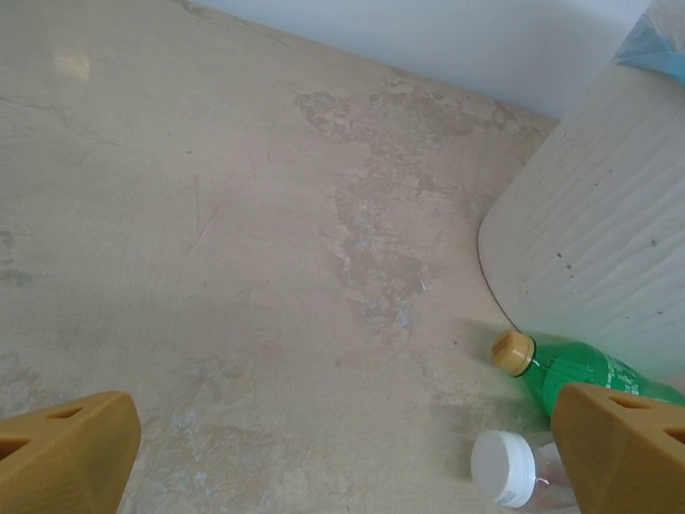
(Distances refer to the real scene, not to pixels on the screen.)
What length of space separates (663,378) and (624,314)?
0.320 feet

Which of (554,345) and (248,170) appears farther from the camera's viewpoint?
(248,170)

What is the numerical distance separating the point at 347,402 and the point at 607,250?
0.20m

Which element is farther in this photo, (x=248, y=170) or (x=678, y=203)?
(x=248, y=170)

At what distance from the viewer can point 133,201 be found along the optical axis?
308mm

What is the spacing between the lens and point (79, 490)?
2.99 inches

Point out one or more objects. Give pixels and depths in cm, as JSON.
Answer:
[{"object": "bin wall", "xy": [589, 236], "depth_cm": 29.1}, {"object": "white cap", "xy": [503, 468], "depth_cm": 23.5}, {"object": "yellow-capped green bottle", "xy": [583, 369], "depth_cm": 28.9}, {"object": "bare tabletop", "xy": [268, 268], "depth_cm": 31.5}]

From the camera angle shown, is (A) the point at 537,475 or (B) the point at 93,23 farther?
(B) the point at 93,23

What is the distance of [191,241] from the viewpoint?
12.01 inches

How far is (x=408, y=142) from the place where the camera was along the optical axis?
1.577ft

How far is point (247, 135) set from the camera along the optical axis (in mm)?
394

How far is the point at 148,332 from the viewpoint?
25.7 cm

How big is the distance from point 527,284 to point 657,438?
0.30 metres

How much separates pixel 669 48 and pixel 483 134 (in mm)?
322

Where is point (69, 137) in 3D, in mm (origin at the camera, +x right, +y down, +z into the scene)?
(-209, -91, 321)

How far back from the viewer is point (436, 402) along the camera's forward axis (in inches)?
11.72

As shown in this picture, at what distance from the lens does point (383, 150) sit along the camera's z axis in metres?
0.46

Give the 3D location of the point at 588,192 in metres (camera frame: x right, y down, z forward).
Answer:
(0.175, -0.043, 0.289)
